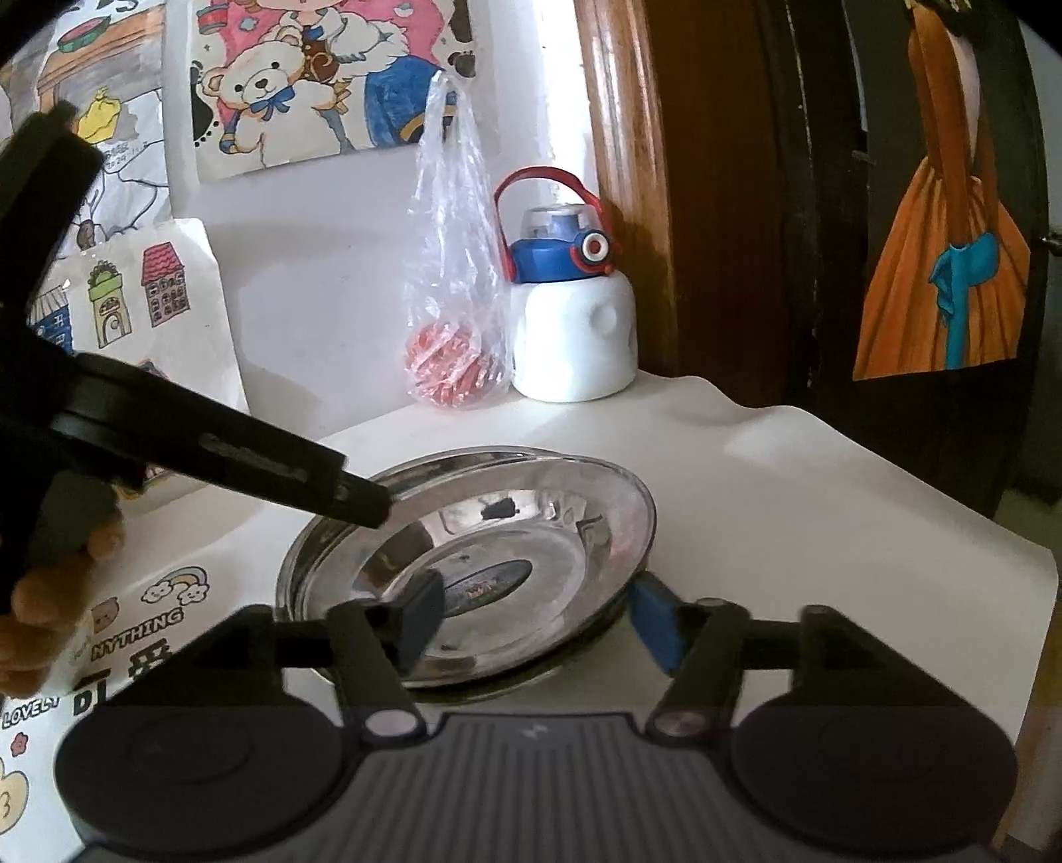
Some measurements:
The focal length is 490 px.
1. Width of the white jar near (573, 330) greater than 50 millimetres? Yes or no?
yes
